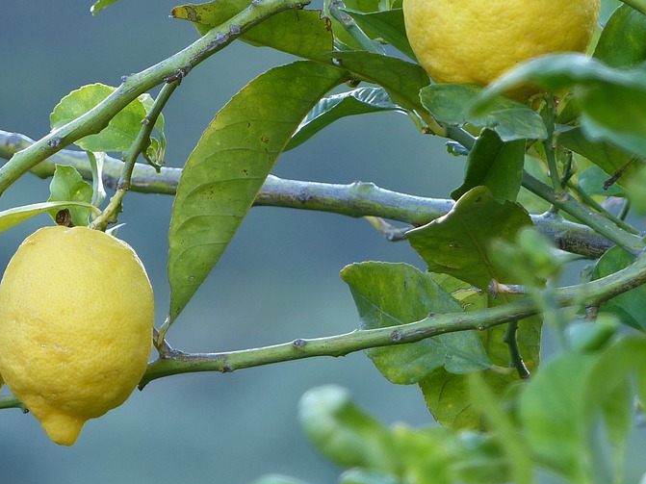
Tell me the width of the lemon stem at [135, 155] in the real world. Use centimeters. 0.5 centimetres.
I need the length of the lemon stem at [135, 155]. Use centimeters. 6.9 centimetres.
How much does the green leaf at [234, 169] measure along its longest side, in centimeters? 12.5 centimetres.
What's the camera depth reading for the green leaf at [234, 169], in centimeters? 75.0 centimetres.
